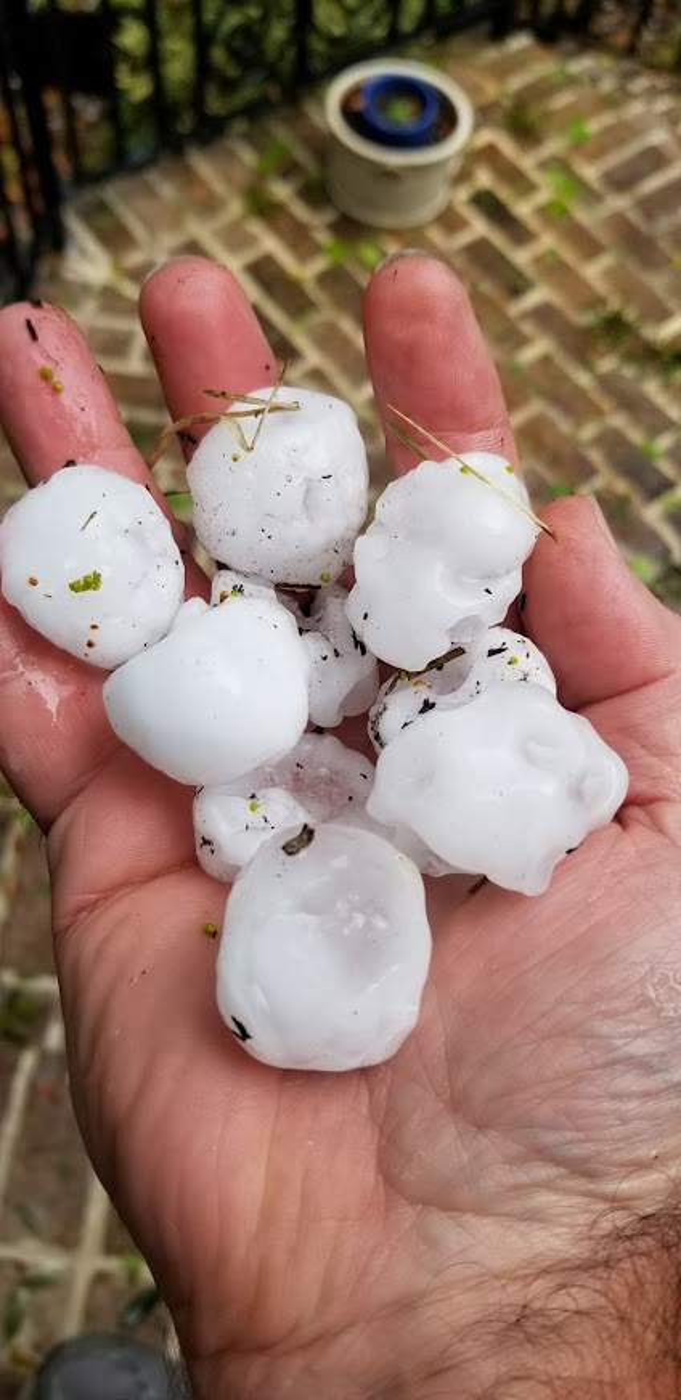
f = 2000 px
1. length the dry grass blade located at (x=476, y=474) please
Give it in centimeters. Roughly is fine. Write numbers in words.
three centimetres
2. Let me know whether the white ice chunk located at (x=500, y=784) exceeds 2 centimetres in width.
yes
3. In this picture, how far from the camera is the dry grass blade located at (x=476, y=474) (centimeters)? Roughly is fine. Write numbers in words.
twenty-eight centimetres
